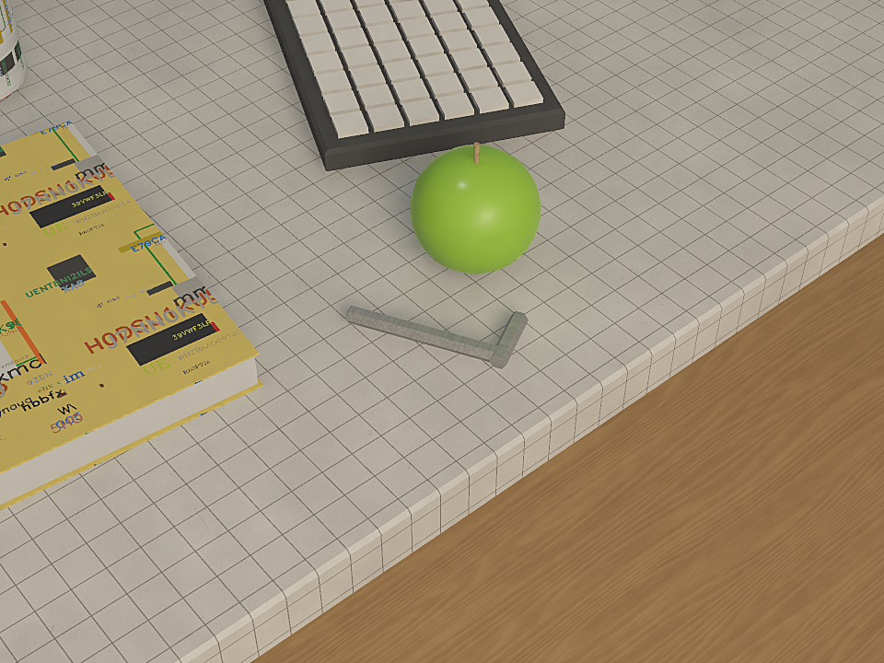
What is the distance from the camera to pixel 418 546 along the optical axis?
1.908ft

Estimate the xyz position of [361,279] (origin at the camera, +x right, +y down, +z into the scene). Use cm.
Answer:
(-3.8, -2.5, 65.8)

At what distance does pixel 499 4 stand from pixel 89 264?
302 mm

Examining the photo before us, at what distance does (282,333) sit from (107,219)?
4.10 inches

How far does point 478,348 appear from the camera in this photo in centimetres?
61.6

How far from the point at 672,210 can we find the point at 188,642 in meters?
0.326

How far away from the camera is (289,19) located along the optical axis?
791 millimetres

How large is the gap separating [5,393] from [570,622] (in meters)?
0.986

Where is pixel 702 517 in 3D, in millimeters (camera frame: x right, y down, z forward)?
(294, 210, 1566)

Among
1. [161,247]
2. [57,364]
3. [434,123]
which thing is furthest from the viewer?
[434,123]

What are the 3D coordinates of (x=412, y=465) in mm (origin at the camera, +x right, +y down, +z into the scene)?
(-12, 56, 578)

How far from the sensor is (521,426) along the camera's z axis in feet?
1.946

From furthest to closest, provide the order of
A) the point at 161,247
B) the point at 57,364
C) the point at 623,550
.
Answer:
the point at 623,550 → the point at 161,247 → the point at 57,364

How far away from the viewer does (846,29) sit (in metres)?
0.807

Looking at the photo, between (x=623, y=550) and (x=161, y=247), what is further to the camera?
(x=623, y=550)

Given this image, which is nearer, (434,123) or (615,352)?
(615,352)

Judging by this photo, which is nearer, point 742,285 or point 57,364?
point 57,364

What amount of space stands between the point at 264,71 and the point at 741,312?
302mm

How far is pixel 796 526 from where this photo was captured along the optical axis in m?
1.557

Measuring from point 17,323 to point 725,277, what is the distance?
0.325 meters

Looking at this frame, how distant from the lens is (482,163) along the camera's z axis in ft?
2.065

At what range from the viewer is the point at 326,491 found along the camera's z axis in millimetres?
569

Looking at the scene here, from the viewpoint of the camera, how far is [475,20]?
78.4 centimetres
